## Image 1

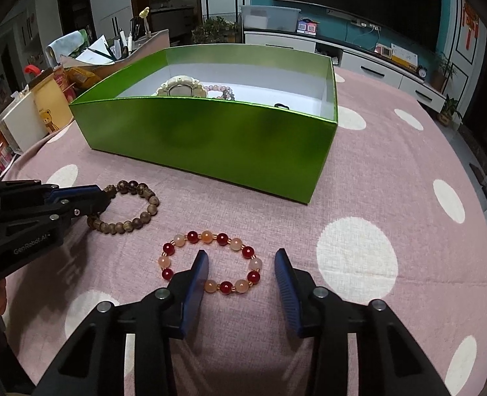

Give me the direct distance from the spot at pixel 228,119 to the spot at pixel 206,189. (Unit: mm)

66 mm

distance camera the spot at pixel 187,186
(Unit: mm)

165 mm

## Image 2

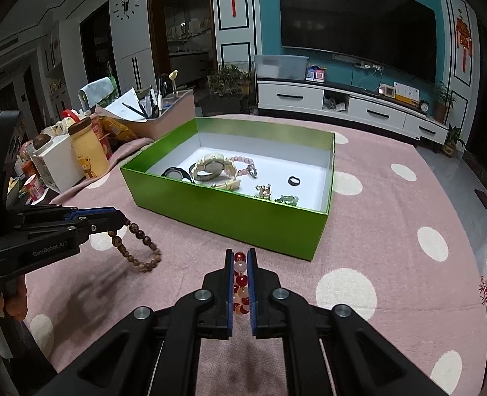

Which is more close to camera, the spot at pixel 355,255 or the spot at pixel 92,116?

The spot at pixel 355,255

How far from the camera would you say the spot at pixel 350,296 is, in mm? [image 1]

108 mm

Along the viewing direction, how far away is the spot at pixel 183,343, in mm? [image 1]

93 mm

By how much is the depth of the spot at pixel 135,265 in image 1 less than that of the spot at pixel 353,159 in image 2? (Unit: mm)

253 mm

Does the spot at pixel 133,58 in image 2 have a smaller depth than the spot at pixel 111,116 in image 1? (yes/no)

No

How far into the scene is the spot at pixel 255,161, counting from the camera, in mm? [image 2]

372 mm

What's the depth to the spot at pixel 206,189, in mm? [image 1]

163 mm

